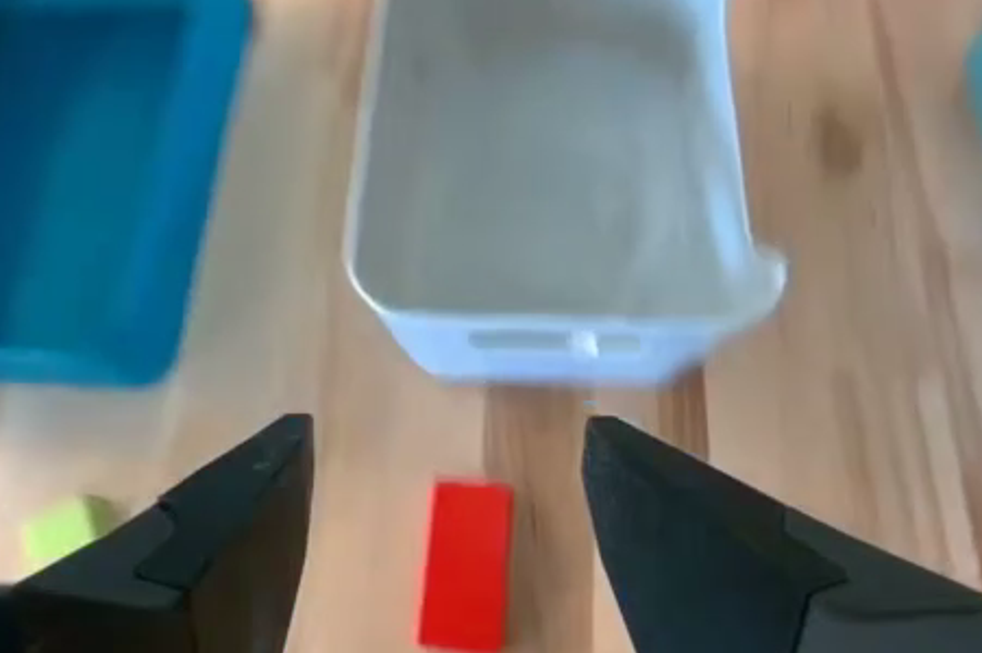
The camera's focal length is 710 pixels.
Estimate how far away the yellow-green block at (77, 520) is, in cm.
28.3
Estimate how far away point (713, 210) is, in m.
0.287
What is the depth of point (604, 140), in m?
0.327
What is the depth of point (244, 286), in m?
0.328
